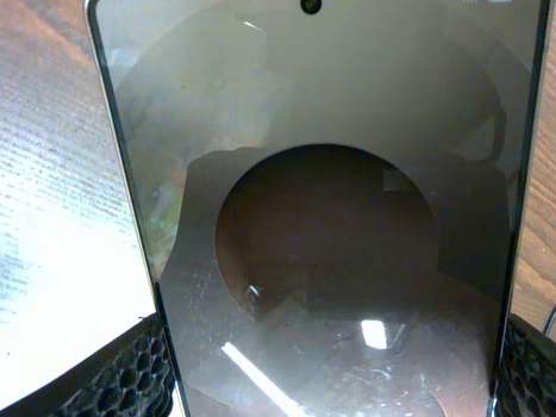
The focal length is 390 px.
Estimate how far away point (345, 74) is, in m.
0.068
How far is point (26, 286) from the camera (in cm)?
20.4
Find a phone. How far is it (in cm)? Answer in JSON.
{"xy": [322, 109], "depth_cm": 7.1}
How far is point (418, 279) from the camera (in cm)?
8.4
